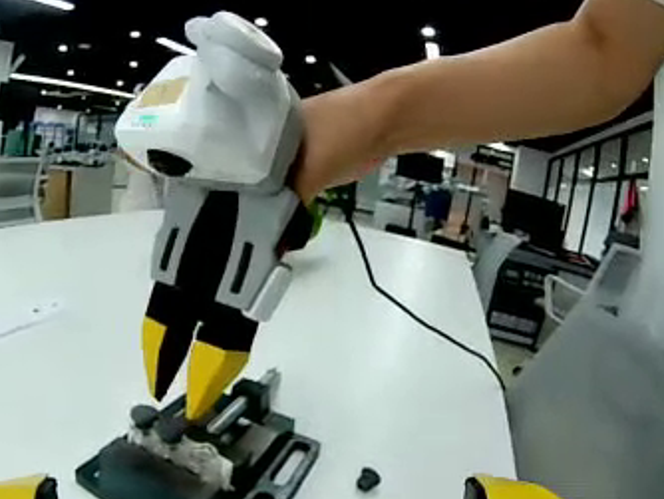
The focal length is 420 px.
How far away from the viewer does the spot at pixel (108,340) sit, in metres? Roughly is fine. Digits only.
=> 0.43
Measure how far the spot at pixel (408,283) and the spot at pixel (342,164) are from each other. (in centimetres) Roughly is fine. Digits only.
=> 86
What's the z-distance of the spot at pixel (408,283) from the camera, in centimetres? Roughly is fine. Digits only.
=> 105
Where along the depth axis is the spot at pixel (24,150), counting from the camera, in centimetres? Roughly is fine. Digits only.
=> 323
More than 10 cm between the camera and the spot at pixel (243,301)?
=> yes
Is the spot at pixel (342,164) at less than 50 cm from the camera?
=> yes
